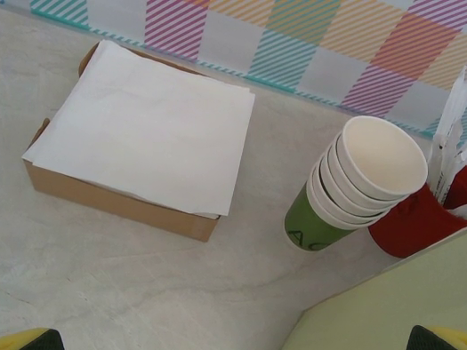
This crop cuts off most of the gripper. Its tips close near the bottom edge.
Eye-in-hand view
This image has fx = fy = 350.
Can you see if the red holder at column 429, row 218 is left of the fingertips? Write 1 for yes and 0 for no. 0
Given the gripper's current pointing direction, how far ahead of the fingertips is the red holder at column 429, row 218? 29.2 centimetres along the approach axis.
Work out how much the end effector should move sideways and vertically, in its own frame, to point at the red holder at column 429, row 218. Go 22.9 centimetres to the right and 10.9 centimetres down.
